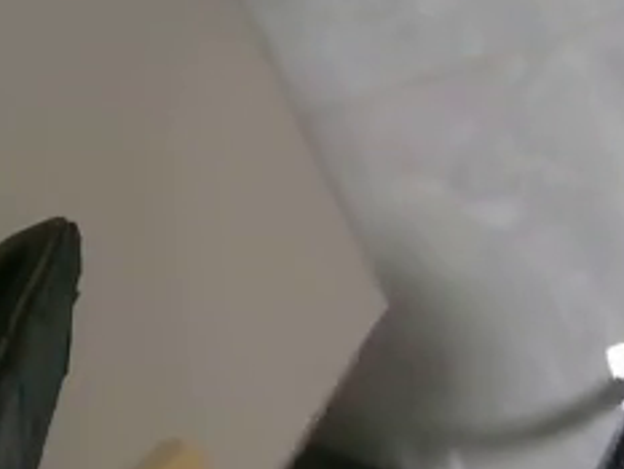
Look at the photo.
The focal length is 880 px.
The 3D distance between the spot at pixel <555, 202> and the spot at pixel <518, 194> comes to 3 centimeters.
The spot at pixel <611, 49> lies at roughly 71 centimeters from the camera.
Judging by eye, the spot at pixel <518, 194> is 74 centimeters from the camera.
Going straight from the spot at pixel <445, 71> to the spot at pixel <437, 454> covers 33 centimeters.
